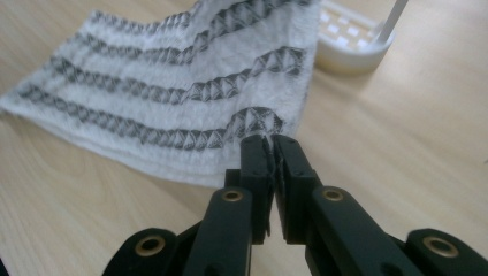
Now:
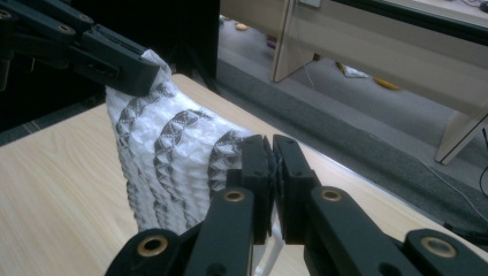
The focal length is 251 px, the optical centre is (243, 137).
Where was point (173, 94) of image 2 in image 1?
moved
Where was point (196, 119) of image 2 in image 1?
moved
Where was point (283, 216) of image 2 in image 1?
on the gripper
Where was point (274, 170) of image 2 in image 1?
on the gripper
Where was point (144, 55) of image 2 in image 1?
moved
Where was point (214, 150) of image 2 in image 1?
moved
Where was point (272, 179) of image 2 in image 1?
on the gripper
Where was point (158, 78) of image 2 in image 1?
moved
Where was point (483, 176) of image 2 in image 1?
out of view
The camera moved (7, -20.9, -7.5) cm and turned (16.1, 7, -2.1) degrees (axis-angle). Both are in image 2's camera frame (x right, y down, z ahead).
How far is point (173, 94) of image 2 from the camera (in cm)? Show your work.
In image 1: it moved, so can't triangulate
Depth by eye ≈ 14.8 cm
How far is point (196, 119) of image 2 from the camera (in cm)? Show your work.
In image 1: it moved, so can't triangulate
Depth by eye ≈ 13.1 cm
